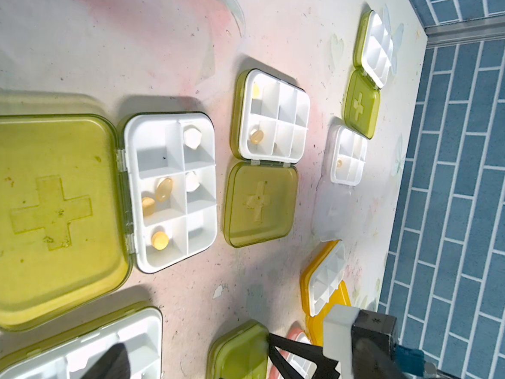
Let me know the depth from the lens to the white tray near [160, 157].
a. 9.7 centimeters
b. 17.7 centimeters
b

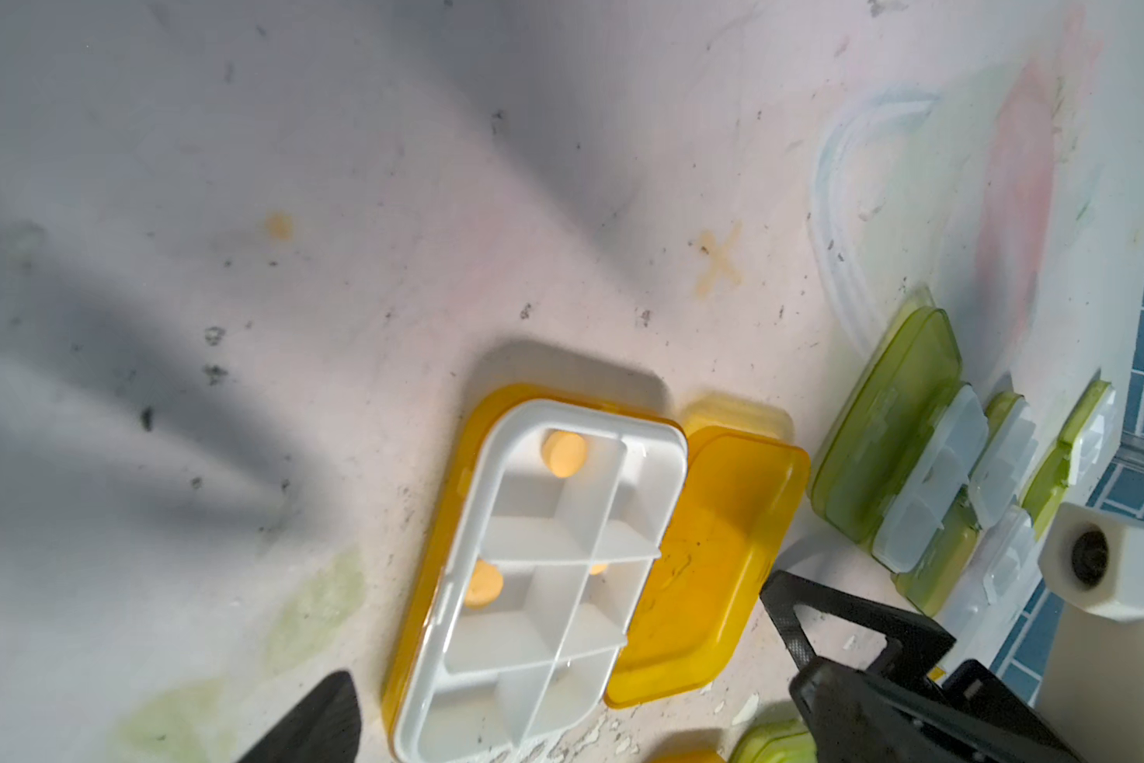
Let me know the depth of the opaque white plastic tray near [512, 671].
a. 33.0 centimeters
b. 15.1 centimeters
b

